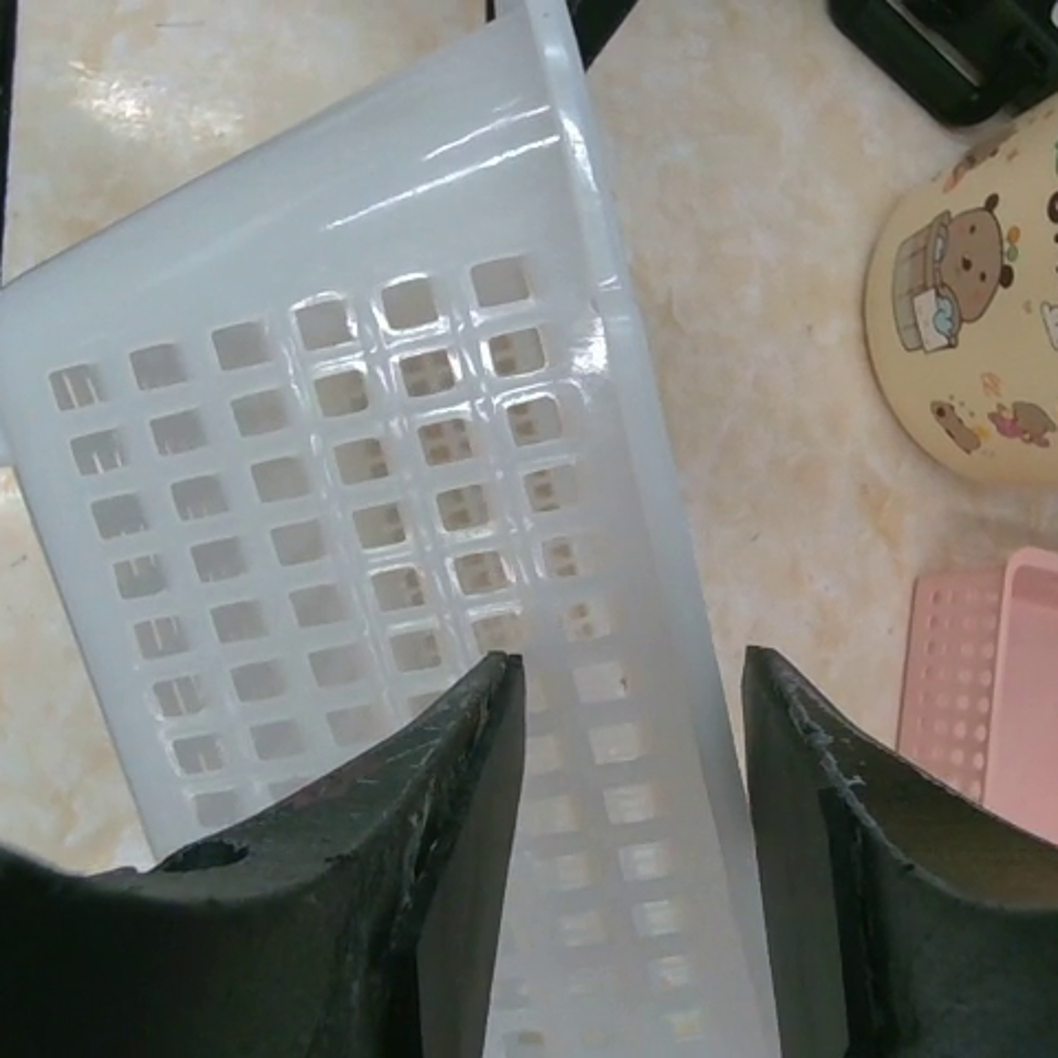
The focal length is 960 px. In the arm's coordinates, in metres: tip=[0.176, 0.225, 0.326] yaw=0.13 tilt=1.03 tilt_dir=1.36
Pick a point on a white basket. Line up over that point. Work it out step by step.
White basket: pixel (311, 395)
Going straight down, the gripper lands at: (624, 665)
Error right in the image ≈ -0.045 m
Error up in the image ≈ 0.043 m
Image right, in the arm's axes = (cos(yaw), sin(yaw)) = (cos(0.13), sin(0.13)) = (0.992, 0.130)
Image up, in the arm's axes = (-sin(yaw), cos(yaw)) = (-0.130, 0.992)
Move = error right × image right + error up × image up = -0.045 × (0.992, 0.130) + 0.043 × (-0.130, 0.992) = (-0.050, 0.037) m
Goal = tip + move = (0.176, 0.225) + (-0.050, 0.037) = (0.126, 0.262) m
Distance to move = √((-0.050)² + 0.037²) = 0.062 m
Lined up before the move (within 0.02 m)? 0.062 ≥ 0.02, so no
